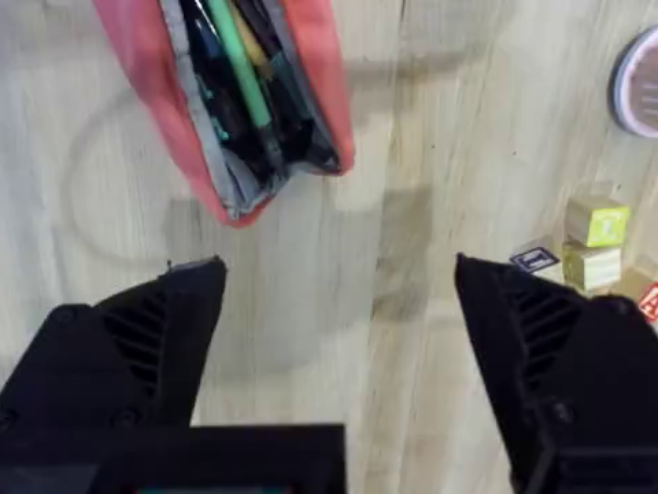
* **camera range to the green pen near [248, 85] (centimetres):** 27.6
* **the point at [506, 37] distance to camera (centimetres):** 33.4
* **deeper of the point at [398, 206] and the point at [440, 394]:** point at [440, 394]
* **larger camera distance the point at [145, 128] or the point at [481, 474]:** point at [481, 474]
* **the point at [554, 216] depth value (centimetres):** 39.6
